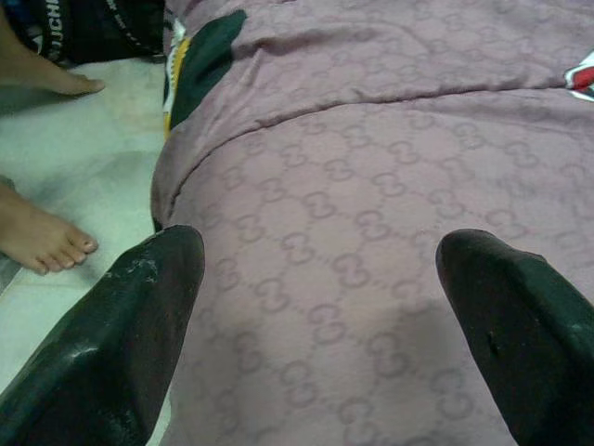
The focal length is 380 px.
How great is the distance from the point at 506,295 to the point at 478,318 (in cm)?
1.4

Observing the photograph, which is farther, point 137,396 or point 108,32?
point 108,32

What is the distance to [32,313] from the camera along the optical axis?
25.16 inches

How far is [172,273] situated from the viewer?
79 millimetres

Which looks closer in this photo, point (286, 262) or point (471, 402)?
point (471, 402)

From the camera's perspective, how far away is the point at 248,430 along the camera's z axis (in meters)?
0.14

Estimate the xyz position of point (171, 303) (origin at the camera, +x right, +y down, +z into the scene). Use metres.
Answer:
(-0.027, 0.017, 0.078)

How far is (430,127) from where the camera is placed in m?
0.20

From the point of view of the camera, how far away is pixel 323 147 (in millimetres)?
199

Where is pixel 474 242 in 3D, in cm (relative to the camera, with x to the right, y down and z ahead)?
(4.2, 0.4, 8.9)

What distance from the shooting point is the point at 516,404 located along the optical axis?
69 millimetres

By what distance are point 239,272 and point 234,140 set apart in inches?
3.48

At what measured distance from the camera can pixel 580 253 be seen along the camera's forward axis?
158mm

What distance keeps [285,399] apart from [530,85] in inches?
8.57

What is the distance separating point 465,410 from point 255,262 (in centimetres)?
9.8

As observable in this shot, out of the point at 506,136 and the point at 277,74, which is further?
the point at 277,74

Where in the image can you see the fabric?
[353,232]

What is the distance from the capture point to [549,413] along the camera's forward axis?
60 mm
